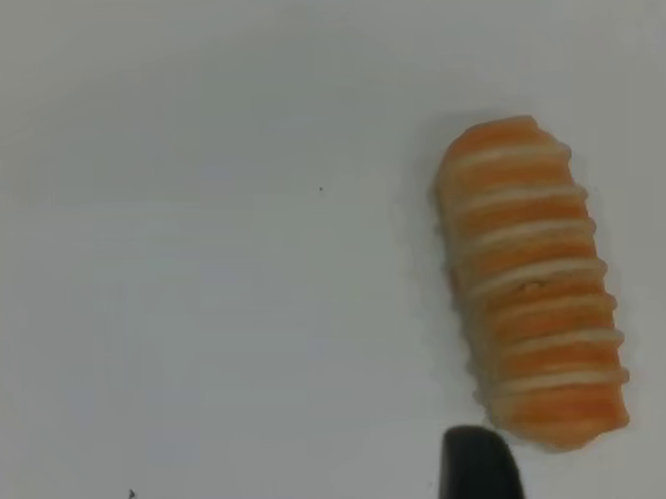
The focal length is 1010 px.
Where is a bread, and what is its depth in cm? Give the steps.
Pixel: (535, 305)
Edge pixels: (488, 122), (575, 446)
Size in pixels = √((575 − 488)² + (446 − 122)²) = 335 px
Actual size ≈ 14.6 cm
Depth = focal length × actual size / size in pixels = 1010 × 14.6 / 335 = 44.0 cm
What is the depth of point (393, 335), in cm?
46.3
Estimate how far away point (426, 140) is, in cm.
48.9
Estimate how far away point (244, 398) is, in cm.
45.7
